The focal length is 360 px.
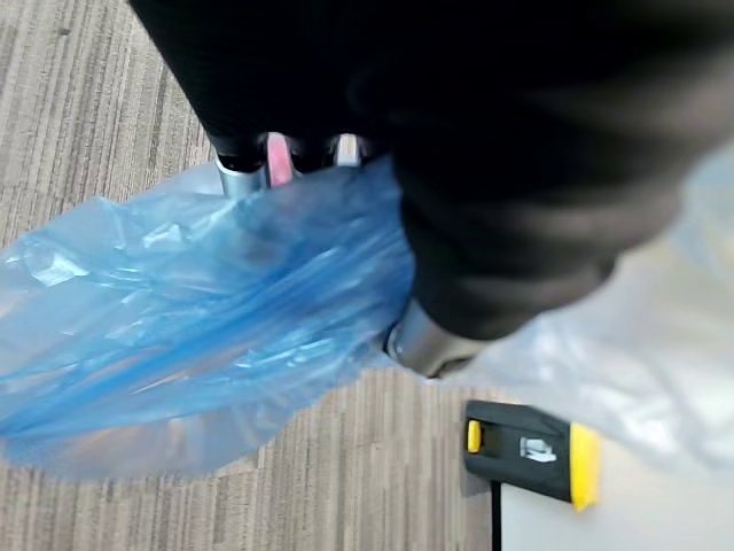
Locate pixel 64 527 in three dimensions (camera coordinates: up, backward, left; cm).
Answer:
(-30.5, -46.9, 40.9)

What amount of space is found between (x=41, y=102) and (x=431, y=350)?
640 millimetres

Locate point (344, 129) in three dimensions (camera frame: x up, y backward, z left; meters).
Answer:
(0.043, -0.093, 0.008)

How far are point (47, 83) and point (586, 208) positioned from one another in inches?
26.81

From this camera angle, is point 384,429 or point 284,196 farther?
point 384,429

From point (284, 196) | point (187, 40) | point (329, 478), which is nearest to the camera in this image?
point (187, 40)

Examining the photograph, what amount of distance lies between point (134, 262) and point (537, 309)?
0.137 metres

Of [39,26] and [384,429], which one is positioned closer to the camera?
[39,26]

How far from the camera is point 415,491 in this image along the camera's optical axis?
1117 mm

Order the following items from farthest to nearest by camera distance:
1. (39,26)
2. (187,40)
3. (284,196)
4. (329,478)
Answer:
(329,478) > (39,26) > (284,196) > (187,40)

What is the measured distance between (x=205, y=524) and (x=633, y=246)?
76.2 cm

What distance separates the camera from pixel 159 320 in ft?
0.401

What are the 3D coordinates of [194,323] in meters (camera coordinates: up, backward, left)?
(-0.009, -0.120, 0.060)

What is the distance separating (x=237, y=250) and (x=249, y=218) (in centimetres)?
1.2

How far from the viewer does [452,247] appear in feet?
0.212

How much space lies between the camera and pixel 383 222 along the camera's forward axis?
0.376 feet

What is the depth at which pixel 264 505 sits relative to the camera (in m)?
0.707

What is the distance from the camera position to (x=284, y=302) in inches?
4.73

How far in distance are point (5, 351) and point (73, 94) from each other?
553 millimetres

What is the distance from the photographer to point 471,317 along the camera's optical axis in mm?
78

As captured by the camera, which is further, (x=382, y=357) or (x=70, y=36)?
(x=70, y=36)

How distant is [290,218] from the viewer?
0.121 meters

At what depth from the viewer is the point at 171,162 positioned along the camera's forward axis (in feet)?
1.920
